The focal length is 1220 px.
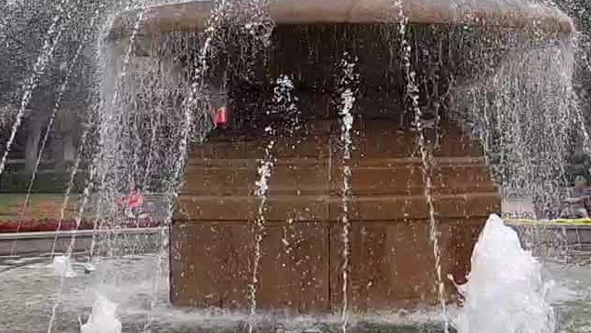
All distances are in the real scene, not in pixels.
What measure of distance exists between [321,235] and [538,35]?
2.61 m

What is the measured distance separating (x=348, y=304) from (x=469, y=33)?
2.54 meters

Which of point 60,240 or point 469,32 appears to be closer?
point 469,32

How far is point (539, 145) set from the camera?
2750 cm

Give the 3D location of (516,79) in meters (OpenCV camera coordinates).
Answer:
(2.40, -0.95, 13.16)

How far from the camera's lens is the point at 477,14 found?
10.0m

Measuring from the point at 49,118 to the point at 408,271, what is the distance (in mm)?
37087

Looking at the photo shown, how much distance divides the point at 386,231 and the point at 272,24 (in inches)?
81.5

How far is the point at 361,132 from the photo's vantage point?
1099cm

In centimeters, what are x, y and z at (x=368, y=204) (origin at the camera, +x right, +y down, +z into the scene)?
(63, 33, 1058)

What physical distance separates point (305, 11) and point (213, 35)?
0.82 meters

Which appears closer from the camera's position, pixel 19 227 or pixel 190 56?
pixel 190 56

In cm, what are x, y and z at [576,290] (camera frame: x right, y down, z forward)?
(293, 129, 1264)

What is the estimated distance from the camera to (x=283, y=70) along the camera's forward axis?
1063cm

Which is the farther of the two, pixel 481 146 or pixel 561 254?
pixel 561 254

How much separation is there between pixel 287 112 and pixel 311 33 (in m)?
1.20

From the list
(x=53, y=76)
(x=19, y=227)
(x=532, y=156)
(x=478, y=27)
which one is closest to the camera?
(x=478, y=27)

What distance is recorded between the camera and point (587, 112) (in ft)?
138

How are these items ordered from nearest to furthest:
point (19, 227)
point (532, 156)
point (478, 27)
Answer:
point (478, 27) < point (19, 227) < point (532, 156)

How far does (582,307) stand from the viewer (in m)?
11.4

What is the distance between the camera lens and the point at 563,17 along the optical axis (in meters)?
11.1

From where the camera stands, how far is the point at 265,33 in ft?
32.9

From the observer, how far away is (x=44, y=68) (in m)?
38.0
